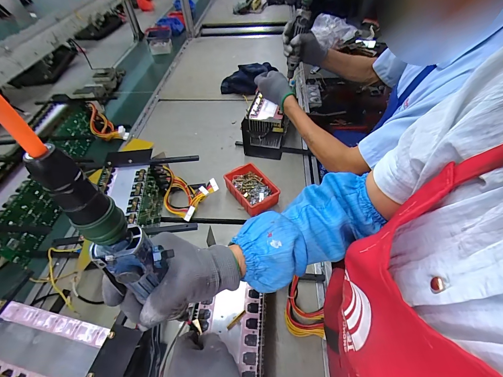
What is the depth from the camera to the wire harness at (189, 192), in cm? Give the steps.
Edges: (164, 165), (188, 221)
True size across the view: about 16.8 cm
Size in the image = sqrt((188 - 164)^2 + (221 - 165)^2) = 61 px
Focal length: about 250 px
Distance from the camera = focal length * true size / size in the image = 250 * 16.8 / 61 = 68.9 cm
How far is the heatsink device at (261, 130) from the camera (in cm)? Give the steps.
Edges: (258, 91), (258, 157)
True size across the view: about 21.7 cm
Size in the image = 157 - 91 = 66 px
Distance from the camera = focal length * true size / size in the image = 250 * 21.7 / 66 = 82.2 cm
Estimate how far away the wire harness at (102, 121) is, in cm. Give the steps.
Edges: (87, 106), (129, 137)
True size across the view: about 19.3 cm
Size in the image = sqrt((129 - 87)^2 + (137 - 106)^2) = 52 px
Distance from the camera = focal length * true size / size in the image = 250 * 19.3 / 52 = 92.8 cm
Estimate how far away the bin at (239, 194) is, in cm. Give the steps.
Edges: (235, 168), (270, 209)
True size across the view: about 15.2 cm
Size in the image = sqrt((270 - 235)^2 + (209 - 168)^2) = 54 px
Distance from the camera = focal length * true size / size in the image = 250 * 15.2 / 54 = 70.4 cm
